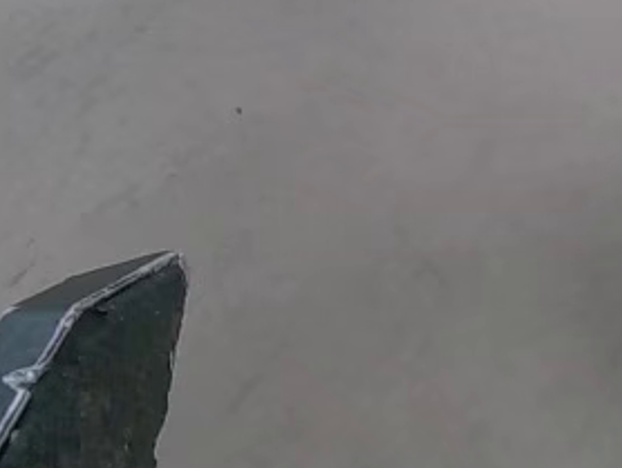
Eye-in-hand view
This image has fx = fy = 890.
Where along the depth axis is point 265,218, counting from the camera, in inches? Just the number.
6.6
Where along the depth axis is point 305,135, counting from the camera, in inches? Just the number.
7.0
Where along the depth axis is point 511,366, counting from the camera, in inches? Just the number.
5.9
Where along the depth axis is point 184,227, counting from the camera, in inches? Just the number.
6.7
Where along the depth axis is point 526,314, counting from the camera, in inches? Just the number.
6.1
